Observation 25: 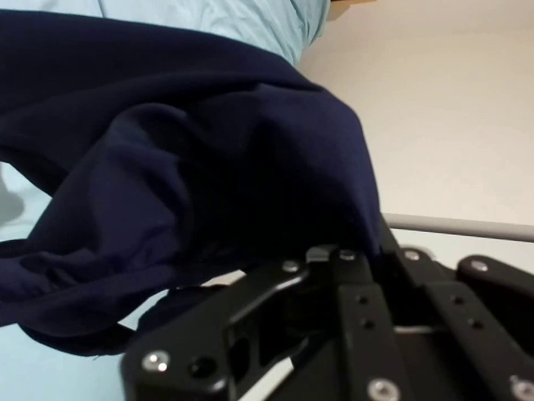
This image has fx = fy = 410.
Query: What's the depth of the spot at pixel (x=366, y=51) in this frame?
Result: 1.75 m.
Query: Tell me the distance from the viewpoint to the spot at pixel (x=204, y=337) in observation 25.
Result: 0.09 m.
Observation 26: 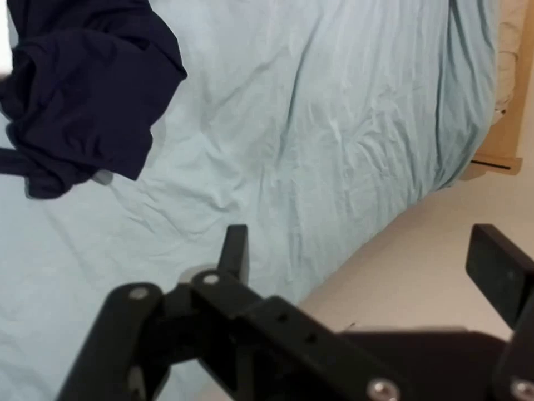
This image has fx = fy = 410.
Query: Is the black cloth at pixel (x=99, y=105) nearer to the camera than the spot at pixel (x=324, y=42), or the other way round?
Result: The black cloth at pixel (x=99, y=105).
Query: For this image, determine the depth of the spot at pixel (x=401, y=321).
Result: 1.51 m.
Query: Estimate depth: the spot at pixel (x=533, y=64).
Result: 1.29 m.
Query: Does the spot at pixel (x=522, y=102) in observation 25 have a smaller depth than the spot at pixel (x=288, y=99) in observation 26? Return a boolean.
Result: False
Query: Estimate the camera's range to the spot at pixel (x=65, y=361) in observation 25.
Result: 0.67 m.
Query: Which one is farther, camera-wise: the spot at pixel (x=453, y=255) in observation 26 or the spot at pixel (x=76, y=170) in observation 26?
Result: The spot at pixel (x=453, y=255) in observation 26.
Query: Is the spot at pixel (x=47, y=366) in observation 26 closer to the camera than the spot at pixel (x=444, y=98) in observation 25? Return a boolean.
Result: True
